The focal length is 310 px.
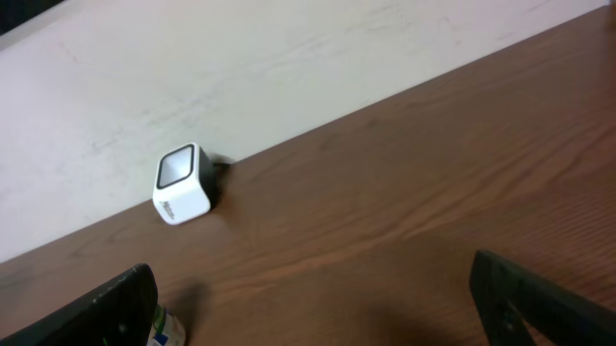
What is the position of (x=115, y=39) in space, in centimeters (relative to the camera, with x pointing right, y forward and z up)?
(-31.4, 51.3, 21.9)

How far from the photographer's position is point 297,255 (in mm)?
350

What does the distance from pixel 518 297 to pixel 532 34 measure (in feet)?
2.118

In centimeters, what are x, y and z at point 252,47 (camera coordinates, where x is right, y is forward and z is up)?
(-8.9, 52.7, 21.0)

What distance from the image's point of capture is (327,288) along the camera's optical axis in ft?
0.971

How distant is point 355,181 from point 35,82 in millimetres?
582

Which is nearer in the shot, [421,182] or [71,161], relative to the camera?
[421,182]

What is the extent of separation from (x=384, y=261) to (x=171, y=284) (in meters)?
0.277

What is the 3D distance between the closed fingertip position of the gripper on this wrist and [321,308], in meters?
0.207

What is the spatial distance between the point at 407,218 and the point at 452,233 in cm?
4.8

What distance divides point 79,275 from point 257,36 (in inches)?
19.87

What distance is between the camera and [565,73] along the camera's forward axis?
0.413m

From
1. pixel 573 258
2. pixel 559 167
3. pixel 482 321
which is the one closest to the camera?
pixel 482 321

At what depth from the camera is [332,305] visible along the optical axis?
280 millimetres

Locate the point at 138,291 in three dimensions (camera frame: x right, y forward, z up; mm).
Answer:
(-47, 87, -34)

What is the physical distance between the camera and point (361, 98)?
1.909 feet

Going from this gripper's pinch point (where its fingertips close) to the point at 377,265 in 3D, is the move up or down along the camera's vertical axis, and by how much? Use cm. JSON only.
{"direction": "down", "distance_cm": 5.4}

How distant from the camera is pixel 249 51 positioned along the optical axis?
20.86 inches

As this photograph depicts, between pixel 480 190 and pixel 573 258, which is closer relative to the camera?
pixel 573 258

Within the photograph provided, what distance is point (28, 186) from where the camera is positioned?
653 mm

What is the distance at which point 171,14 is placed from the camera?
49.8 cm

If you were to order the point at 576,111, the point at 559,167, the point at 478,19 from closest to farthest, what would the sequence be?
the point at 559,167 < the point at 576,111 < the point at 478,19

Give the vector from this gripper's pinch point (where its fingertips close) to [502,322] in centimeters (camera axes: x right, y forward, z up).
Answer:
(5.2, -1.3, -0.5)

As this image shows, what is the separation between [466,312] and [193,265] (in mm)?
326

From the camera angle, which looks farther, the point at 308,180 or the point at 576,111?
the point at 308,180

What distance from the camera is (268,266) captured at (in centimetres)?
35.5

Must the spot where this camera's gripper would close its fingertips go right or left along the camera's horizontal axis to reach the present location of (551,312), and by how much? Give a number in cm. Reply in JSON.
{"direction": "right", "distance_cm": 5.1}
